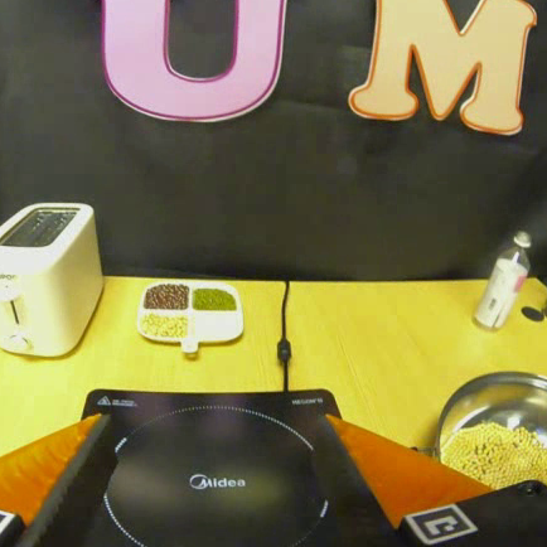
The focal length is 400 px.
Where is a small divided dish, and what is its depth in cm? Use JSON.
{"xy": [190, 309], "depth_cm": 61.5}
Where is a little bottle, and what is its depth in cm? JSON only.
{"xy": [509, 274], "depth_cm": 51.9}
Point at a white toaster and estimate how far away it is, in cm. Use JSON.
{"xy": [33, 261], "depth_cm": 44.8}
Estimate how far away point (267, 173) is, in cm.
61.5
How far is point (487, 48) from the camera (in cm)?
45.4
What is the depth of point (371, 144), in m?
0.575
